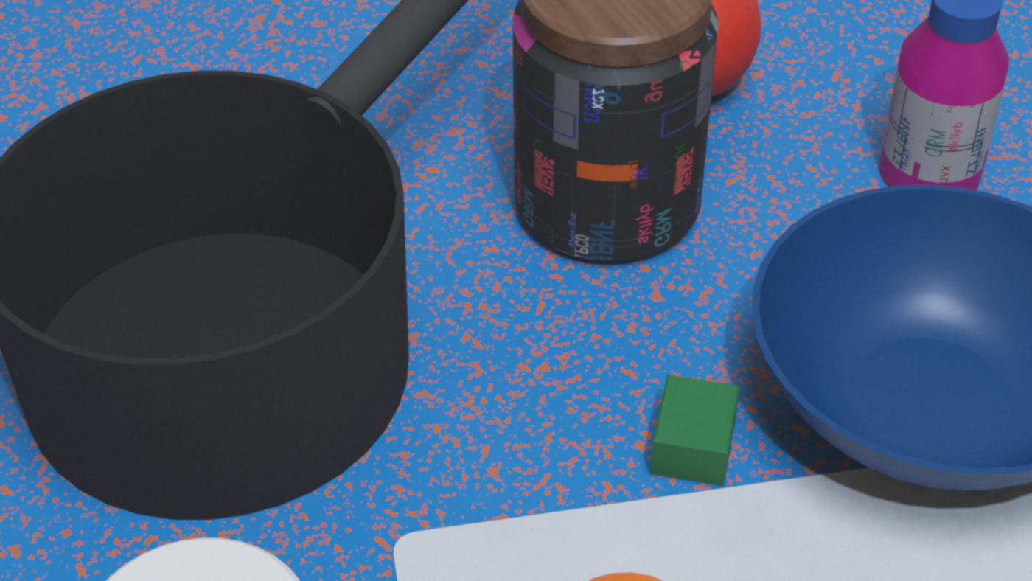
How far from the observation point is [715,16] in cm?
74.8

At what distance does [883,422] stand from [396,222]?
0.219 metres

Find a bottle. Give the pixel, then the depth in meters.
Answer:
(946, 97), 0.777 meters

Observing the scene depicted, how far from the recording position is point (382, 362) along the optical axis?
69.7 cm

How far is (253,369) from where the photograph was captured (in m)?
0.638

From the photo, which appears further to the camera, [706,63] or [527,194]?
[527,194]

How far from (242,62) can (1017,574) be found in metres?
0.466

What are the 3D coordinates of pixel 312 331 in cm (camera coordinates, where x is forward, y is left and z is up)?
(64.2, 7.5, -1.5)

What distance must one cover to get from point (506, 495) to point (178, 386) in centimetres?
14.5

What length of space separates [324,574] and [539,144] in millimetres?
210

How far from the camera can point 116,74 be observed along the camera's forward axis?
35.26 inches

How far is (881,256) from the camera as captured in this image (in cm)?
76.0

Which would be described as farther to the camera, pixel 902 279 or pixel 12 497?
pixel 902 279

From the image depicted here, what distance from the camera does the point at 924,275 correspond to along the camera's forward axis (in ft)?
2.501

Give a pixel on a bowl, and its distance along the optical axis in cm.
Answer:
(908, 332), 75.7 cm

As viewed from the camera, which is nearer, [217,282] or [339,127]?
[339,127]

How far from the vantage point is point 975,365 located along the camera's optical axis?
744mm

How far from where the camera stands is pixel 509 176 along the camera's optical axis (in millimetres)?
839

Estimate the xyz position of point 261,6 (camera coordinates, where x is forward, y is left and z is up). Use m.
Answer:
(0.936, 0.137, 0.153)
